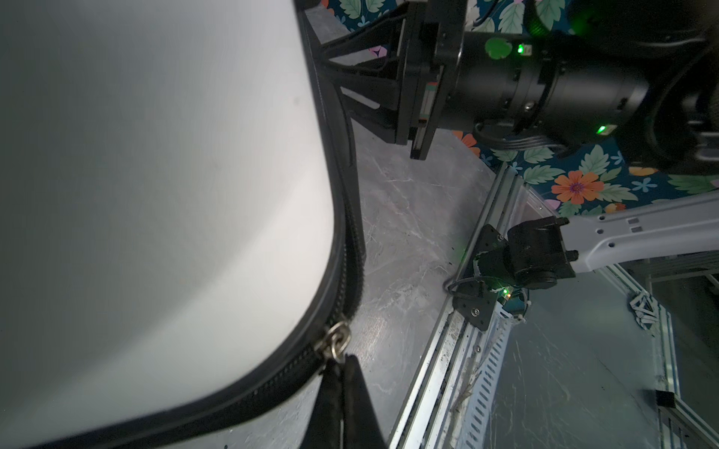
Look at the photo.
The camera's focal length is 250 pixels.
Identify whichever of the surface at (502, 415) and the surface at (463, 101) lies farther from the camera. The surface at (502, 415).
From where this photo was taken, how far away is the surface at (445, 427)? 13.7 in.
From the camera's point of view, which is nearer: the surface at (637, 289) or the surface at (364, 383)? The surface at (364, 383).
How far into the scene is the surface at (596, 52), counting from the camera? 5.6 in.
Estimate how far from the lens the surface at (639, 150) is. 6.1 in.
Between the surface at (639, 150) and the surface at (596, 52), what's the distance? 2.5 in.
